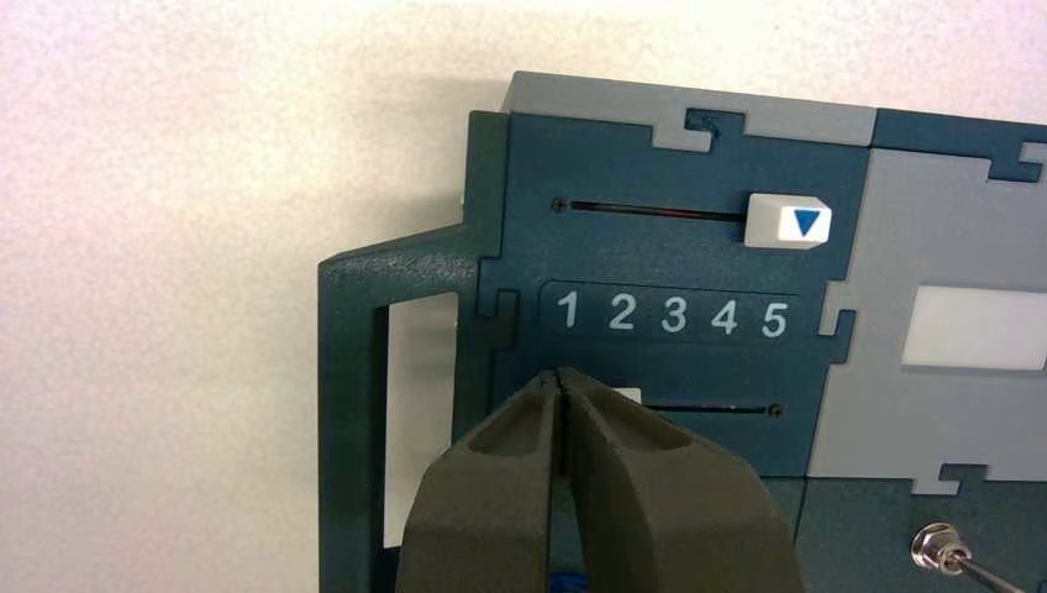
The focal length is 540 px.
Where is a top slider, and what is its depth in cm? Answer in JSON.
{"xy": [788, 222], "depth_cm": 13.2}
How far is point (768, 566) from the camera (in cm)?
6.9
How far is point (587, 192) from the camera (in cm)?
14.0
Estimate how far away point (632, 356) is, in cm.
15.0
